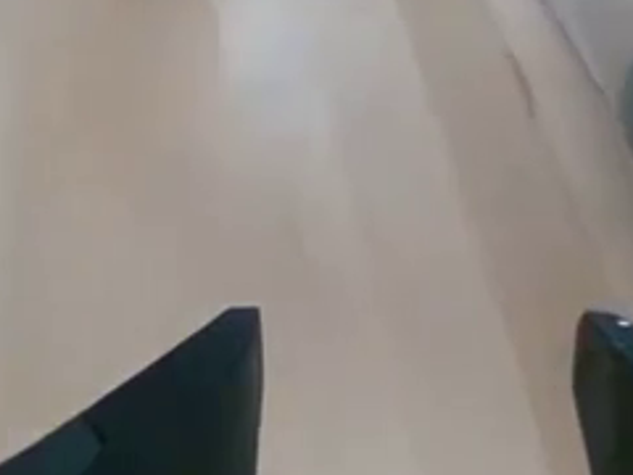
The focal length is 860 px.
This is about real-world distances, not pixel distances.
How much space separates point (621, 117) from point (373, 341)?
0.17m

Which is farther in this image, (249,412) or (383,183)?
(383,183)

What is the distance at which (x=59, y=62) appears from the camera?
400 millimetres

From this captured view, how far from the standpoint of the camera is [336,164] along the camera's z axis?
0.37 meters

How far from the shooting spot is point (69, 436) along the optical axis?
0.243 feet

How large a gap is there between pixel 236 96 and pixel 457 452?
0.19 m

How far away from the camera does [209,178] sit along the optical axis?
1.191ft

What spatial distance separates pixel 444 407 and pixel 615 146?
0.529ft

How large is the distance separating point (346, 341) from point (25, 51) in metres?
0.21

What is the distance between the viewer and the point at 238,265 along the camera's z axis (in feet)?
1.10

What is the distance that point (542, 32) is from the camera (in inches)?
17.14

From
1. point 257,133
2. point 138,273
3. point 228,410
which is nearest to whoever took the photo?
point 228,410

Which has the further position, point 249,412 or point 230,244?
point 230,244

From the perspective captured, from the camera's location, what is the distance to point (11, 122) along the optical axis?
1.230 ft

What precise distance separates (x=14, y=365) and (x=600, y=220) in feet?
0.79

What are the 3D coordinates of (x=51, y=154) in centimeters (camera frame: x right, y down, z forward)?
(-11.1, -3.5, 36.5)

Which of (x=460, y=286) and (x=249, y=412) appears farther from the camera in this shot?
(x=460, y=286)

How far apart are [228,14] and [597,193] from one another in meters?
0.20

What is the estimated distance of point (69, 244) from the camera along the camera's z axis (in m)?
0.34

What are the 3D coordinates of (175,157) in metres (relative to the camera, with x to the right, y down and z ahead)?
(-0.060, -0.034, 0.368)

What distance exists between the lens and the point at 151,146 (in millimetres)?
371

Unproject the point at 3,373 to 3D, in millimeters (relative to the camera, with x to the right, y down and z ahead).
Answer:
(-109, 47, 303)

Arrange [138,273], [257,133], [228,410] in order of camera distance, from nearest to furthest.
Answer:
[228,410] < [138,273] < [257,133]
